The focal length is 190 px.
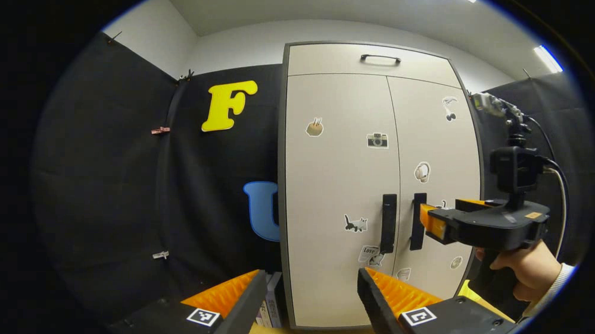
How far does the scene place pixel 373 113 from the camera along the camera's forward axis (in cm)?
39.5

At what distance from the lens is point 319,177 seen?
1.298ft

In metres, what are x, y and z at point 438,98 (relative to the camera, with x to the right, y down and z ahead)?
(0.358, -0.216, 0.366)

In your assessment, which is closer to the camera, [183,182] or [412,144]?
[412,144]

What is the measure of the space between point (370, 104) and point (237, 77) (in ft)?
2.67

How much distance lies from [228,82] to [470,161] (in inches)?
43.43

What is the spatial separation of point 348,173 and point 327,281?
299 millimetres

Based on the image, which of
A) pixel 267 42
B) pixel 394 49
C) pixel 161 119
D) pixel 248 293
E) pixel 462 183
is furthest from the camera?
pixel 267 42

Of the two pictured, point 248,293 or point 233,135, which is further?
point 233,135

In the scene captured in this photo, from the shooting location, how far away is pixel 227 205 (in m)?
0.81

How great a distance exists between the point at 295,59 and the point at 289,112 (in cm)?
19.5

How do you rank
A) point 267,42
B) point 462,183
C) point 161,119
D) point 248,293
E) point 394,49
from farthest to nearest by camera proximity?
point 267,42
point 161,119
point 394,49
point 462,183
point 248,293

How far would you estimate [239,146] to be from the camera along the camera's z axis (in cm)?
83.8

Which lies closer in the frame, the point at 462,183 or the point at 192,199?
the point at 462,183

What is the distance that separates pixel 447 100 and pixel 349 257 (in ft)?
1.70

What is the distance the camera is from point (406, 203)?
357mm

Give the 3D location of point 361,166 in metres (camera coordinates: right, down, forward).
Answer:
(0.134, -0.002, 0.385)

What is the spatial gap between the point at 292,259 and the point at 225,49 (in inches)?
54.47

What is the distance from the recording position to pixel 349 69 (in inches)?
16.55

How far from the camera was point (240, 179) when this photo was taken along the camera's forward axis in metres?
0.82

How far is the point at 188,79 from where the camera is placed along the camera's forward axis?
905 mm

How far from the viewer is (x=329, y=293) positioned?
369mm

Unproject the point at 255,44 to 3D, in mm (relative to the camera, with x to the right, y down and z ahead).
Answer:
(-290, -915, 984)
